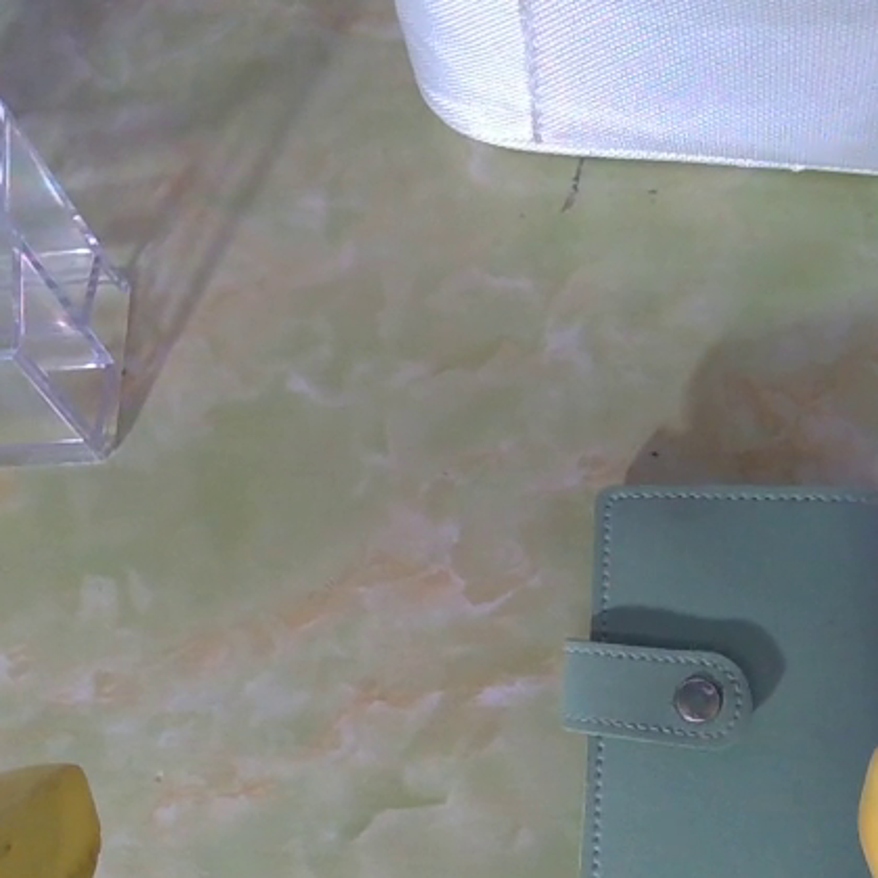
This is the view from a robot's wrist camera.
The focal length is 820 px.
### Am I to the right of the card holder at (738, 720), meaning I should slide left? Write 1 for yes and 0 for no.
0

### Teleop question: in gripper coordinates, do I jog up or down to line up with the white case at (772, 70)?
up

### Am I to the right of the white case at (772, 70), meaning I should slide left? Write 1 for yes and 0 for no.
0

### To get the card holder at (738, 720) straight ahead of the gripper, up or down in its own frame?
down

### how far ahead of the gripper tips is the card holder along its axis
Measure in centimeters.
7.5

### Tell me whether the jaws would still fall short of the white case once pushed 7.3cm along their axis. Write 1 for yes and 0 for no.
1

